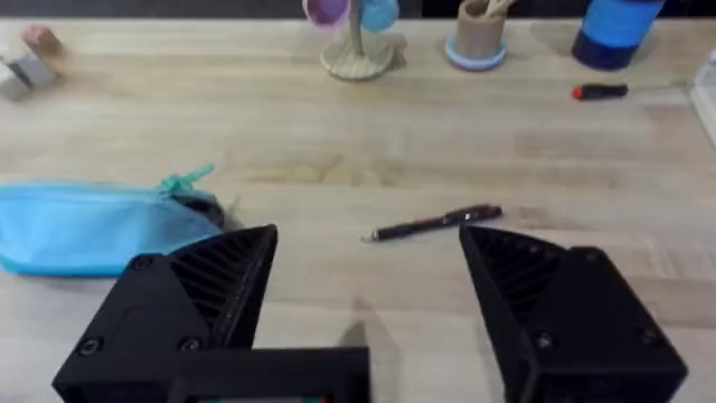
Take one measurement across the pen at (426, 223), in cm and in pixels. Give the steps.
Real size ≈ 14.3 cm
Edges: (361, 238), (500, 208)
Size in the image = √((500 − 361)² + (238 − 208)²) = 142 px
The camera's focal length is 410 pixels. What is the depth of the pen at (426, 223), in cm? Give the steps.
Distance = focal length × real size ÷ size in the image = 410 × 14.3 ÷ 142 = 41.3 cm
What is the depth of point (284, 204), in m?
0.437
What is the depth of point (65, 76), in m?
0.582
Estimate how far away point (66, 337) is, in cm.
37.0
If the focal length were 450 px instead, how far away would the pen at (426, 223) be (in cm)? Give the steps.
Distance = focal length × real size ÷ size in the image = 450 × 14.3 ÷ 142 = 45.3 cm
